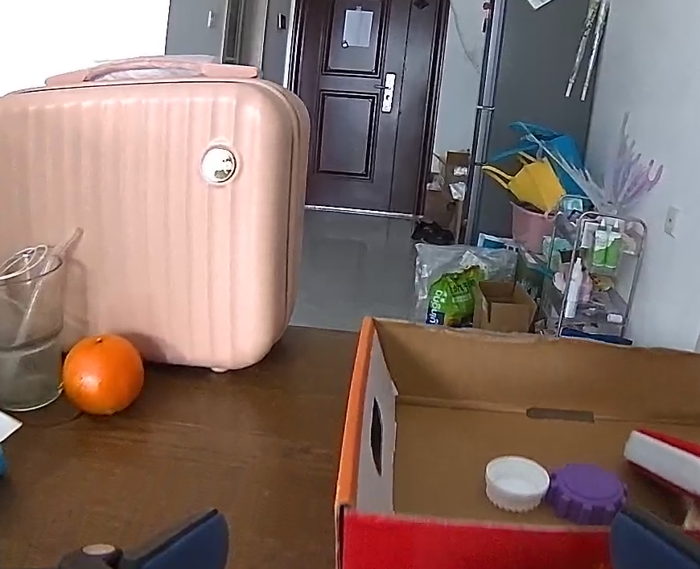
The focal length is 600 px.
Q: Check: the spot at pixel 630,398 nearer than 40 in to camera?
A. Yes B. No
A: A.
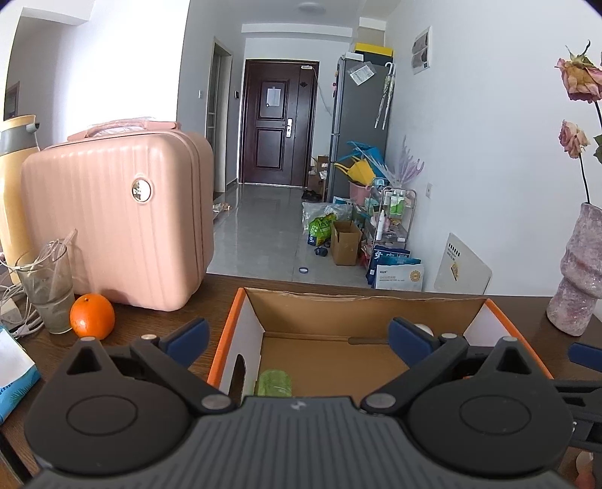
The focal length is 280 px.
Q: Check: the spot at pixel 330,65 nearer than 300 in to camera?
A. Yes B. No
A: A.
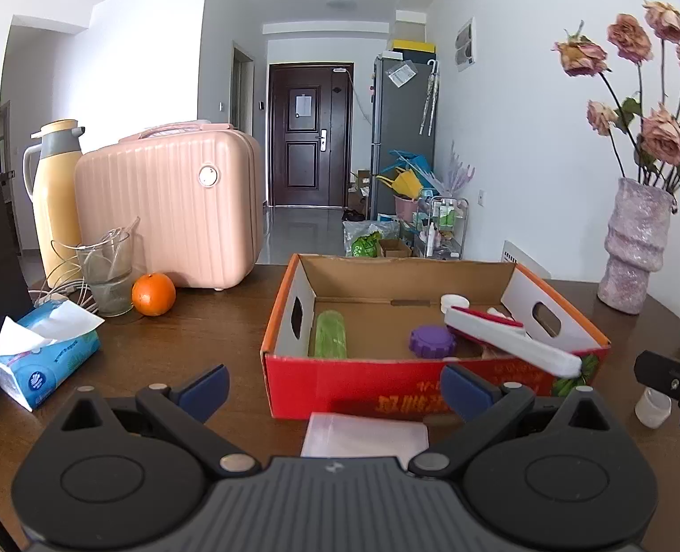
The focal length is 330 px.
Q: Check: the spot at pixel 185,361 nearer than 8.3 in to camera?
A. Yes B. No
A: B.
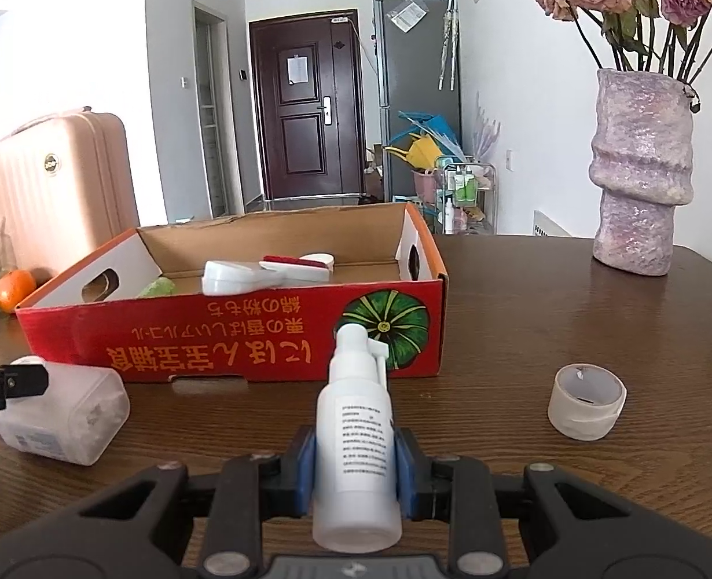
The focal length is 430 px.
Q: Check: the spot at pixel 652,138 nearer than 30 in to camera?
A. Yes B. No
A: A.
